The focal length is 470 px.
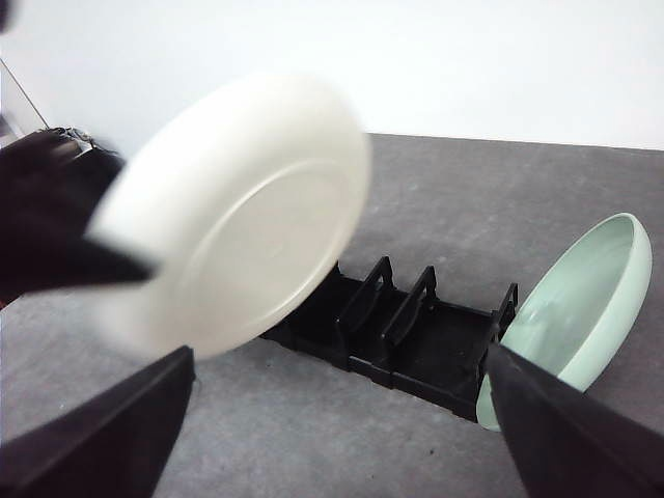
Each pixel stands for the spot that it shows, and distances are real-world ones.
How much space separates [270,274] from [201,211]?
80 mm

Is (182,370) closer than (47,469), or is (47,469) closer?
(47,469)

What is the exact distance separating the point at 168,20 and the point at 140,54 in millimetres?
197

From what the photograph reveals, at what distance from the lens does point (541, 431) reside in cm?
9.6

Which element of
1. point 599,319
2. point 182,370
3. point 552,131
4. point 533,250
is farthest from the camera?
point 552,131

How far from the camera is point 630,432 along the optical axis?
8.1 cm

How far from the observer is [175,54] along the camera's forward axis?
3.686 ft

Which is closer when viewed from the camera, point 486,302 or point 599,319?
point 599,319

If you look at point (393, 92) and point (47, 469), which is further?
point (393, 92)

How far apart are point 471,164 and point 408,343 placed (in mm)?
366

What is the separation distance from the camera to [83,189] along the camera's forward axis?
0.248 metres

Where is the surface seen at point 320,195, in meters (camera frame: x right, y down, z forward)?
(-0.014, -0.035, 0.312)

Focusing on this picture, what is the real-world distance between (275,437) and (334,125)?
0.324 m

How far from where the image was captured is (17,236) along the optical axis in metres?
0.193

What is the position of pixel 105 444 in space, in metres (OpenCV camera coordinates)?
(-0.041, 0.034, 0.082)

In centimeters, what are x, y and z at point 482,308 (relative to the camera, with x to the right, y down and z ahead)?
(15.8, 6.8, 52.2)

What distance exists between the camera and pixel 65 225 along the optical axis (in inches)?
8.47

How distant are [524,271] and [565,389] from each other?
0.479 meters

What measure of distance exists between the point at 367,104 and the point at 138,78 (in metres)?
0.749

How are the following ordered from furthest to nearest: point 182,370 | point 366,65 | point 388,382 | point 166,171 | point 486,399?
point 366,65 > point 388,382 > point 486,399 > point 166,171 > point 182,370

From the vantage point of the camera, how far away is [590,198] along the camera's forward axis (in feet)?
1.996

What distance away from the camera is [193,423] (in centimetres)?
50.5

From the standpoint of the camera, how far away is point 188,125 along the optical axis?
0.825ft
